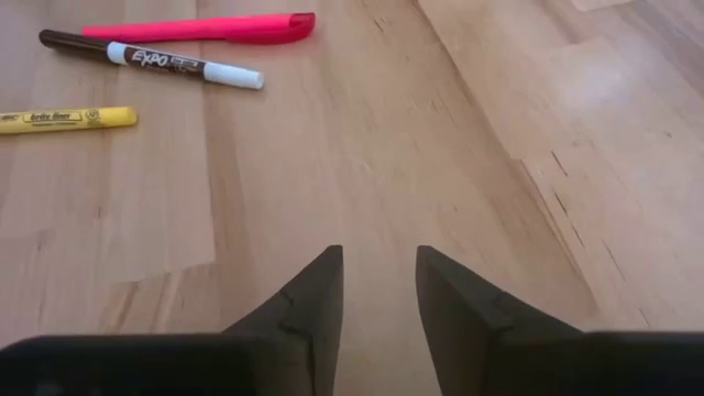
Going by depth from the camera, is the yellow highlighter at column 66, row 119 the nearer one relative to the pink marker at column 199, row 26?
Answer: Yes.
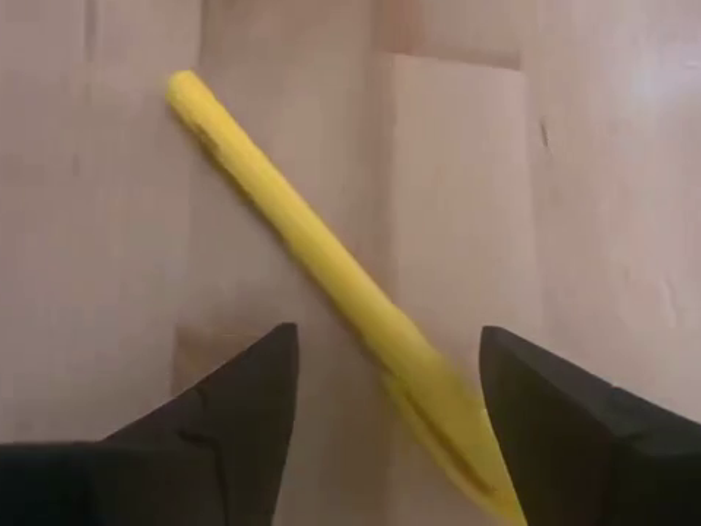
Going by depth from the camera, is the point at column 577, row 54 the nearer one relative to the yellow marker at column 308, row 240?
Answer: No.
